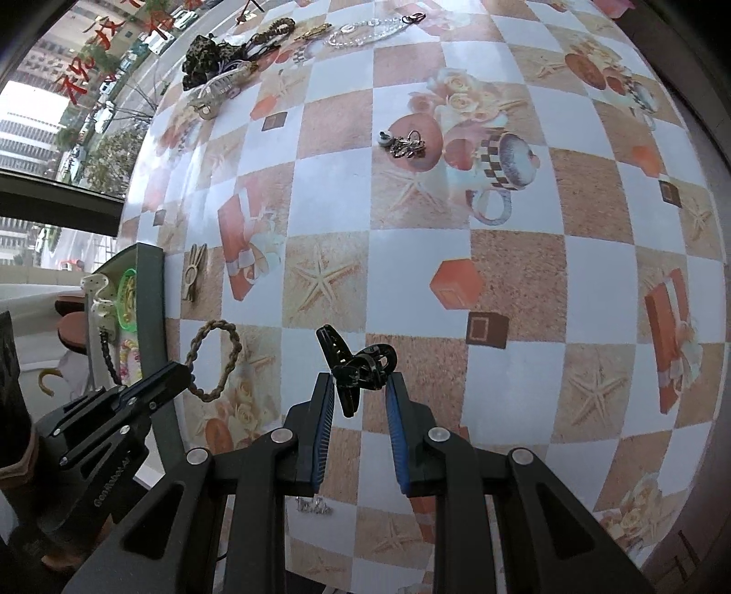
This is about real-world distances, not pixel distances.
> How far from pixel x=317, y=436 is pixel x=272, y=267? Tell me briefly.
I get 15.3 cm.
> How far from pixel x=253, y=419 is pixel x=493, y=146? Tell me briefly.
I get 27.3 cm.
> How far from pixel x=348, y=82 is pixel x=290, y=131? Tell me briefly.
I get 7.0 cm.
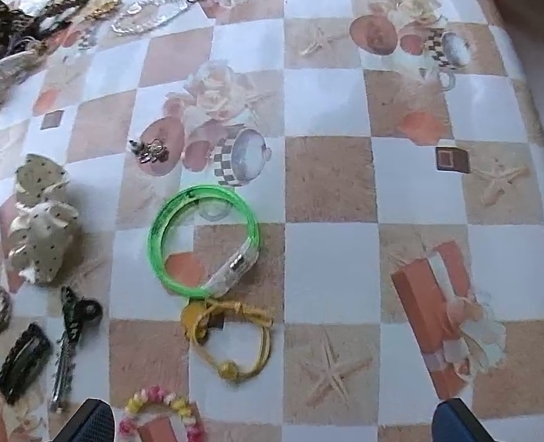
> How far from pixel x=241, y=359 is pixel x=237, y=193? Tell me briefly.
I get 11.4 cm.
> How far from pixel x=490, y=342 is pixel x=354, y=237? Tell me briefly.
I get 11.7 cm.
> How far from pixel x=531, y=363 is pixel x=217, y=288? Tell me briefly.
I get 22.3 cm.
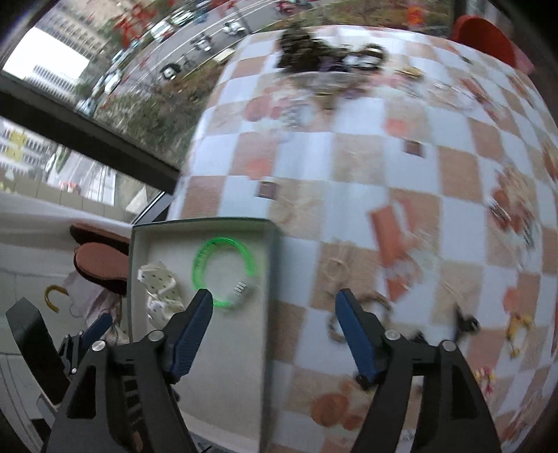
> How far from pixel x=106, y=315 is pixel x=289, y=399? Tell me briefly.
I get 23.4 cm.
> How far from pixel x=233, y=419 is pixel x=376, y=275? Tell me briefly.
I get 25.1 cm.
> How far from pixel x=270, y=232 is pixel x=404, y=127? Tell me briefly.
I get 20.3 cm.
